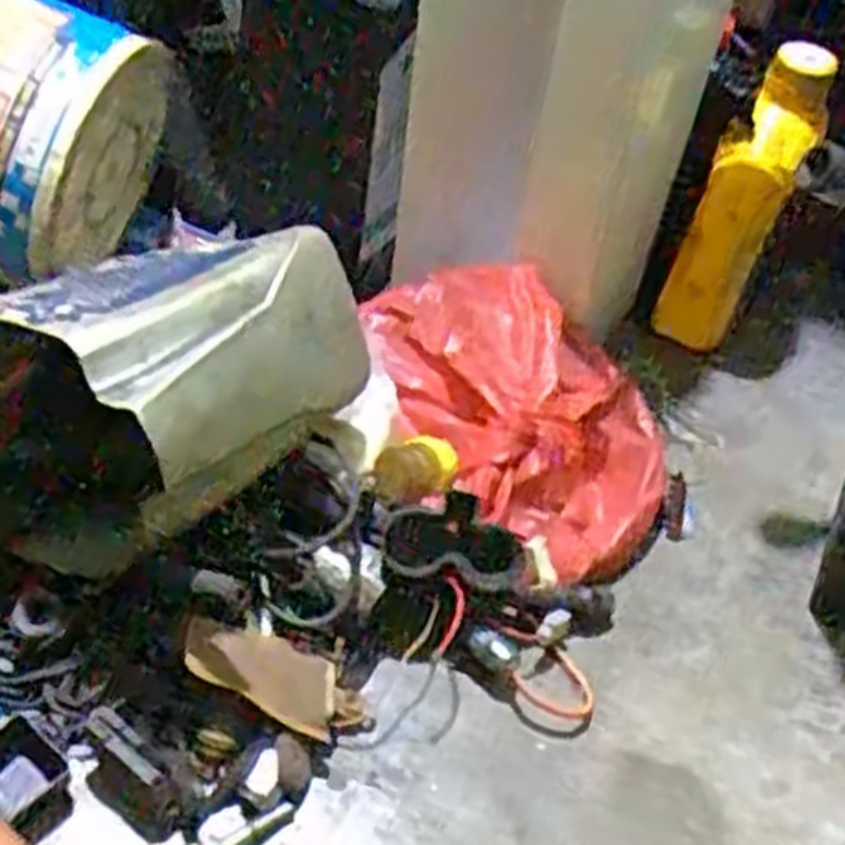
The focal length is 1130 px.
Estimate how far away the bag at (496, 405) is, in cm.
74.4
